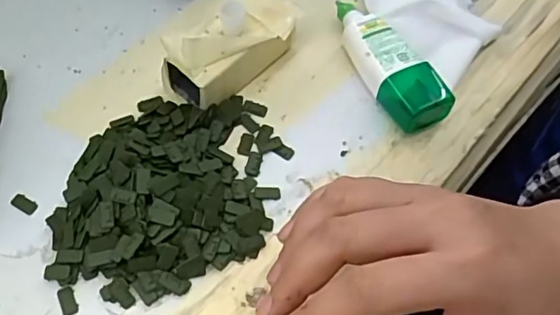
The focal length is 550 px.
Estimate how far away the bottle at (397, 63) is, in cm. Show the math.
Endpoints: (336, 2), (438, 122)
Physical span ~ 9.3 cm
Span in the image = sqrt((438 - 336)**2 + (122 - 2)**2) = 157 px
Distance = focal length * physical span / span in the image = 550 * 9.3 / 157 = 32.6 cm
